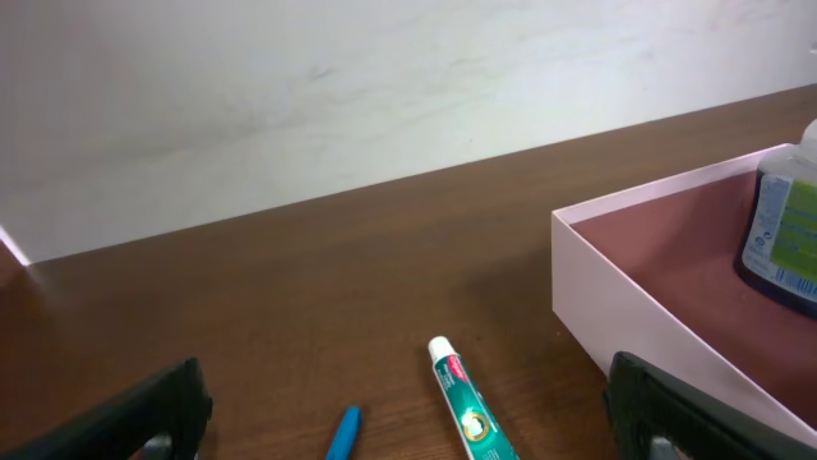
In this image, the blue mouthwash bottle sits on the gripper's right.
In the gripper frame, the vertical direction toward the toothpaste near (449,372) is down.
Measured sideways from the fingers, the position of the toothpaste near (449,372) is 0.027 meters to the right.
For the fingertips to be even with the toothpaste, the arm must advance 0.136 meters.
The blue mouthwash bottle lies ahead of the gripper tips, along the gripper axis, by 0.176 meters.
